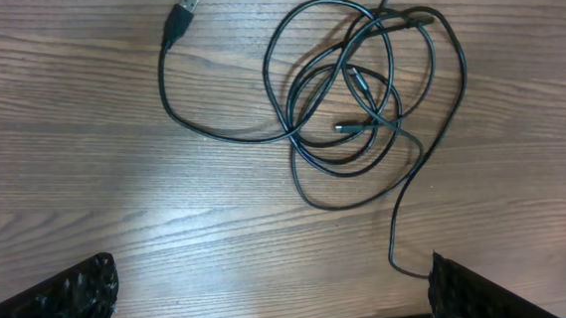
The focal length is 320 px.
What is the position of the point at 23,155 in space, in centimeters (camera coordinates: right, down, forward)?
(-23.3, -0.3, 28.3)

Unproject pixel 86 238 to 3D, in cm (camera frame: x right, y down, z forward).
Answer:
(-20.4, 8.3, 32.8)

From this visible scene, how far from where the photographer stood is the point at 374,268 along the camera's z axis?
1.458ft

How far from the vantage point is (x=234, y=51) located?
293 millimetres

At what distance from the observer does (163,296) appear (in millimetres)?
380

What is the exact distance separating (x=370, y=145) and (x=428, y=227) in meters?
0.164

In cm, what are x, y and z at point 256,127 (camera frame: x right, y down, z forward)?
(-2.7, -3.2, 32.6)

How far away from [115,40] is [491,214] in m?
0.507

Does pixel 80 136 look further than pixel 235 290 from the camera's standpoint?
No

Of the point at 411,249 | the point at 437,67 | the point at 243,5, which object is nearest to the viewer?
the point at 243,5

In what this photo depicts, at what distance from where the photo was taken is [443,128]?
0.381 m

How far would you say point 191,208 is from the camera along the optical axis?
34.4 cm

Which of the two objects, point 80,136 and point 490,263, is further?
point 490,263

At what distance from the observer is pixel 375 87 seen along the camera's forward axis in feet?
1.118

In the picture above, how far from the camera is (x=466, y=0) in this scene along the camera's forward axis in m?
0.327

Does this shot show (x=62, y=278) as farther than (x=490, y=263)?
No

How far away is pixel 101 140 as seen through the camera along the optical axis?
295 millimetres

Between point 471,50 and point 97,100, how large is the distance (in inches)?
14.97

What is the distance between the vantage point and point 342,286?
1.456 feet

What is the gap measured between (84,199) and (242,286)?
8.20 inches

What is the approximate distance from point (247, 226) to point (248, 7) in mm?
227

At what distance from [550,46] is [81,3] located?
48.2 cm

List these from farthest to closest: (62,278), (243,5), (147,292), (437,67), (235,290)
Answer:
(235,290)
(147,292)
(437,67)
(243,5)
(62,278)
